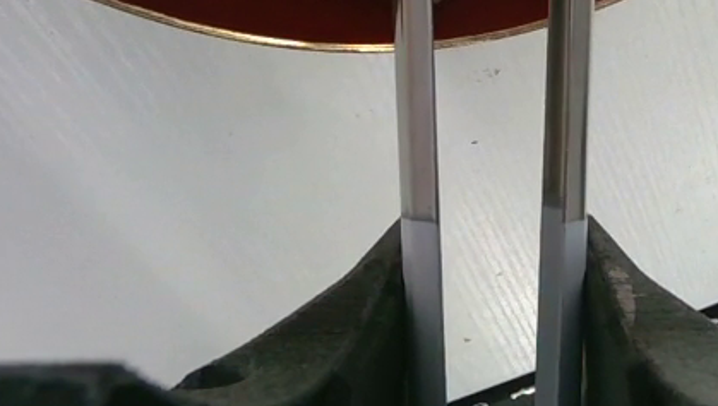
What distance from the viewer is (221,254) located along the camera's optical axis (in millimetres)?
275

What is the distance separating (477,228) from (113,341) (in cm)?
14.1

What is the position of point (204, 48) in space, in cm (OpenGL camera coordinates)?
(-4.4, 4.5, -22.5)

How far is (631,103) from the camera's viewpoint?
0.765 feet

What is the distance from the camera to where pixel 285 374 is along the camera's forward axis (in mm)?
76

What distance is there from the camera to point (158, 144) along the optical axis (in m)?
0.246

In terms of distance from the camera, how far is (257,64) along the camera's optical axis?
8.98 inches

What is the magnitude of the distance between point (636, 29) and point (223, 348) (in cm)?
19.5

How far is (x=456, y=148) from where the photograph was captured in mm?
245

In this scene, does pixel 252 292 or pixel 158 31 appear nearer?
pixel 158 31

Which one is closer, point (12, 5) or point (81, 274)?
point (12, 5)

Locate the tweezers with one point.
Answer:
(412, 62)

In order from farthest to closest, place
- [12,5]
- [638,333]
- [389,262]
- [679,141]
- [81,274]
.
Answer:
1. [81,274]
2. [679,141]
3. [12,5]
4. [389,262]
5. [638,333]

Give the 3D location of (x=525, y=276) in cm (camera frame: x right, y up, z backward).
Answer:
(6.4, -2.8, -28.2)

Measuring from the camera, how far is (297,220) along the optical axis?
265 millimetres

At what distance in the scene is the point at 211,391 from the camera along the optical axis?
0.069 m

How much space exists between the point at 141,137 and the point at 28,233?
56mm

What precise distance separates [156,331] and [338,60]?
13.3cm
